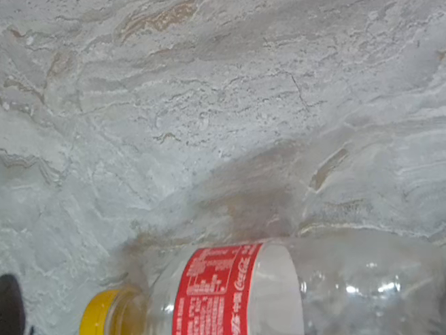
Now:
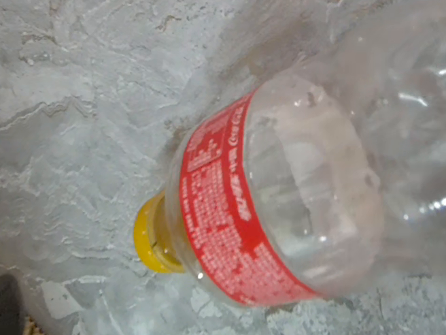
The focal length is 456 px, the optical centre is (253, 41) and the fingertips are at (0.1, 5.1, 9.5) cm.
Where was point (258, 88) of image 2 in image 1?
[252, 241]
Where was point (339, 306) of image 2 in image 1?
out of view
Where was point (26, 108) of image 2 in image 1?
out of view
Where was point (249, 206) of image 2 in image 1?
out of view
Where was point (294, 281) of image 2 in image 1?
out of view
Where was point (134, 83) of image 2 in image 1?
[113, 174]
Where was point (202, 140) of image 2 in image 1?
[204, 272]
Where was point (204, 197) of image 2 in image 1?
[201, 323]
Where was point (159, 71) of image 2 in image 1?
[143, 175]
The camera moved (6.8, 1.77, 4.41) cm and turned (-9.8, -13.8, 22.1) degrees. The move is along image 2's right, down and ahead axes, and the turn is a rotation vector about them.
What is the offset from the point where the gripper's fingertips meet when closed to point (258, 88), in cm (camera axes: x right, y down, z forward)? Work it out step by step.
In image 1: (252, 241)
Lens distortion: small
Corrected for the turn = (252, 241) rotated by (9.8, 13.8, -22.1) degrees = (419, 127)
Parallax in x = 419 − 258 = 161 px
Pixels from centre = 419 − 253 = 166 px
Depth = (focal length × move right − pixels from centre × move ahead) ÷ parallax = (456 × 6.8 − 166 × 4.41) ÷ 161 = (3100.8 − 732.06) ÷ 161 = 2368.74 ÷ 161 = 14.7 cm
Right of the camera = (x − centre x) × depth ÷ focal length = (258 − 253) × 14.7 ÷ 456 = 0.2 cm
Down from the camera = (y − centre y) × depth ÷ focal length = (88 − 41) × 14.7 ÷ 456 = 1.5 cm
From the fingertips = (right, down, depth) − fingertips = (0.2, 1.5, 14.7) − (0.1, 5.1, 9.5) = (0.1, -3.6, 5.2) cm
Would closing now pinch that exact spot? no
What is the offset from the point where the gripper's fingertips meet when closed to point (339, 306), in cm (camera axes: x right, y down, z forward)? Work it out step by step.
In image 1: out of view, so can't triangulate
Depth ≈ 17.0 cm
Right of the camera ≈ 3.2 cm
Down from the camera ≈ 9.2 cm
From the fingertips = (right, down, depth) − fingertips = (3.2, 9.2, 17.0) − (0.1, 5.1, 9.5) = (3.1, 4.1, 7.5) cm
Would closing now pinch that exact spot? no
